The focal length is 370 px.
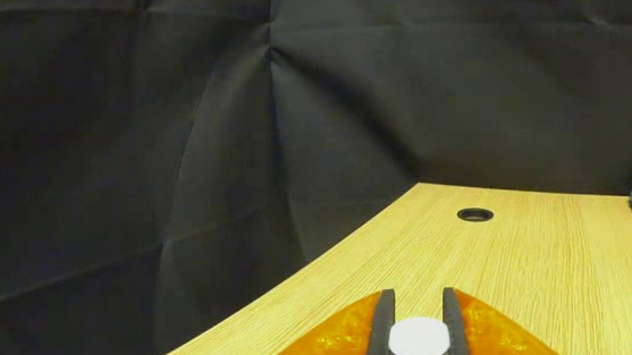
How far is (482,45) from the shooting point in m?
0.503

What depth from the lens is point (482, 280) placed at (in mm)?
327

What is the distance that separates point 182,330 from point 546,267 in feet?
1.816

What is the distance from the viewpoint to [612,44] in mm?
374

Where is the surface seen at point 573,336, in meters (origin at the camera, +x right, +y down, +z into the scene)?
(0.192, 0.154, 0.211)

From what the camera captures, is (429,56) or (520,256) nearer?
(520,256)

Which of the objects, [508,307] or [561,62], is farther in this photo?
[561,62]

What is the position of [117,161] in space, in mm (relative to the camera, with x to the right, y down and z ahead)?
(-275, -17, 444)

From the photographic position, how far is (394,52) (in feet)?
1.936

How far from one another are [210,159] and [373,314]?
19.40 inches

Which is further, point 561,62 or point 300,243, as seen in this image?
point 300,243

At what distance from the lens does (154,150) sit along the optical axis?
0.489 metres

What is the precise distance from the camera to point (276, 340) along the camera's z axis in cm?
26.4

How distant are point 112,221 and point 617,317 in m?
0.587

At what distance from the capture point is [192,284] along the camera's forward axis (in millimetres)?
556

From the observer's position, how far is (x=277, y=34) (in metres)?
0.630

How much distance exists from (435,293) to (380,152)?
40.1cm
